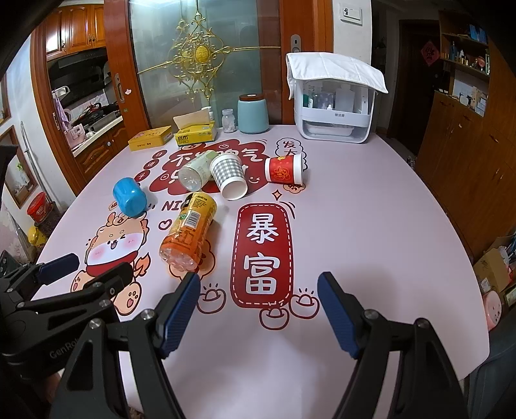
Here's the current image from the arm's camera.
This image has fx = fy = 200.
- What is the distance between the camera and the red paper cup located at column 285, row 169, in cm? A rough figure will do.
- About 39 cm from the camera.
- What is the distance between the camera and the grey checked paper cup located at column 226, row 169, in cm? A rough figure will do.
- About 38 cm from the camera.
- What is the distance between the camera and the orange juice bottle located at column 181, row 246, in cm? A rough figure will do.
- About 25 cm from the camera.
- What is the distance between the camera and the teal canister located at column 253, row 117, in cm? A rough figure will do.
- About 60 cm from the camera.
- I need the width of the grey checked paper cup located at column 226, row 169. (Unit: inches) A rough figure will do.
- Somewhere near 2 in.
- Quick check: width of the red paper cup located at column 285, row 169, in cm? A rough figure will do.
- Something like 8 cm.
